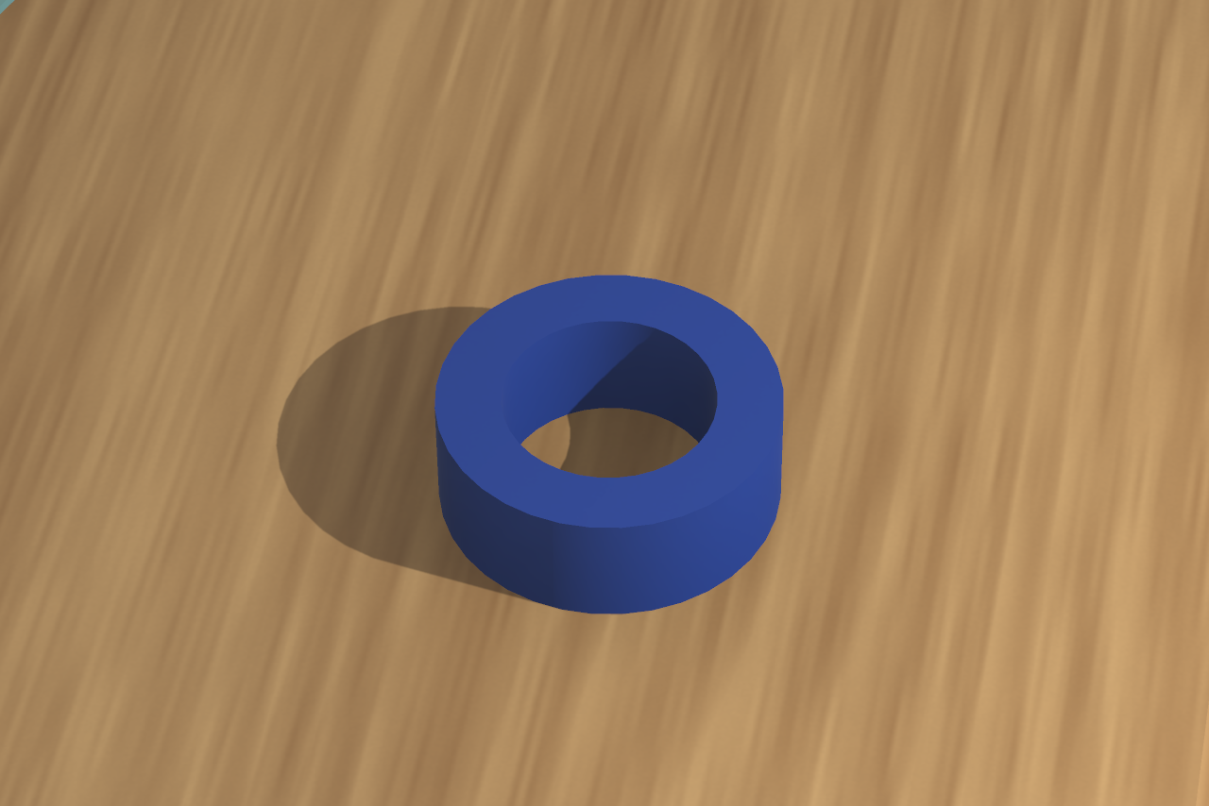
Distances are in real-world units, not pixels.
Say how far the spot at pixel (469, 402) is from the spot at pixel (1076, 226).
11.2 cm

What depth does the camera see the spot at pixel (396, 627) at?
66.2 cm

So how far away from us is the spot at pixel (291, 478) in this picture?
68.2 cm

Quick check: how far is the spot at pixel (32, 230) from the spot at pixel (396, 627)?
10.3 cm

Depth reading at the spot at pixel (231, 339)?
70.2 cm

From this vantage point, how far off is the spot at pixel (469, 402)?
66.6 cm

Tell me how far it is between the spot at pixel (231, 339) and the spot at pixel (476, 353).
4.9 cm

Please report the distance between the lens and the spot at pixel (476, 353).
67.3 cm

